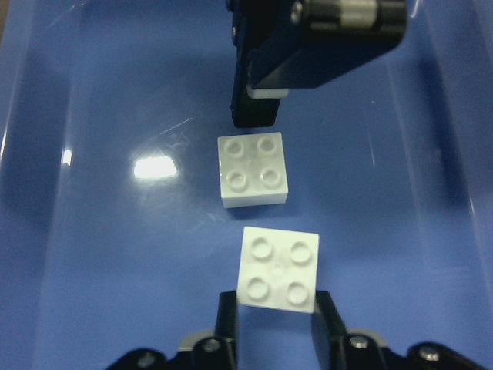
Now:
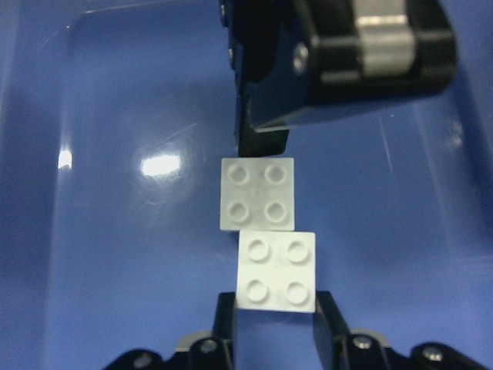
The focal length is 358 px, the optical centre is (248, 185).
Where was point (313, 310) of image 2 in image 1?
moved
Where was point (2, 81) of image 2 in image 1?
[19, 49]
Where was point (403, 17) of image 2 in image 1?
out of view
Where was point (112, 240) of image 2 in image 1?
[110, 203]
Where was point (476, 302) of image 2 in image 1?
[439, 278]
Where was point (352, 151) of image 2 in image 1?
[337, 138]
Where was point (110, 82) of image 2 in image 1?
[118, 60]
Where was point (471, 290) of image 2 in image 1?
[435, 267]
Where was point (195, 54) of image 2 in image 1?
[200, 41]
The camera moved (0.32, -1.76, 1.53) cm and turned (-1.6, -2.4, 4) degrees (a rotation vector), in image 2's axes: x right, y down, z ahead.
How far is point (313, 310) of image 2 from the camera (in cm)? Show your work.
Same point in image 1: it moved, so can't triangulate
Depth ≈ 14.0 cm
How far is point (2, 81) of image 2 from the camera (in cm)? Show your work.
Same point in image 1: (19, 49)
Lens distortion: small
Without the rotation = (19, 49) rotated by (1.6, 2.4, -4) degrees = (28, 57)
Disparity in x = 28 - 2 = 26 px
Pixels from centre = 28 - 248 = -220 px
Depth = (focal length × move right - pixels from centre × move ahead) / disparity = (358 × 0.32 - (-220) × 1.53) / 26 = (114.56 - (-336.6)) / 26 = 451.16 / 26 = 17.4 cm
